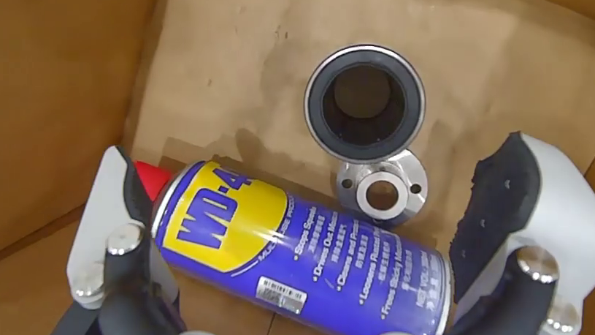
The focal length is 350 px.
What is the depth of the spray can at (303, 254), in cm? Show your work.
Physical size ≈ 5.9 cm
Edge pixels: (280, 312), (323, 206)
Size in pixels = √((323 - 280)² + (312 - 206)²) = 114 px
Distance from the camera = focal length × physical size / size in pixels = 350 × 5.9 / 114 = 18.1 cm
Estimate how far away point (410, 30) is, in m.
0.203
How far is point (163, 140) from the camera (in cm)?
24.1
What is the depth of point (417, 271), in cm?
18.0
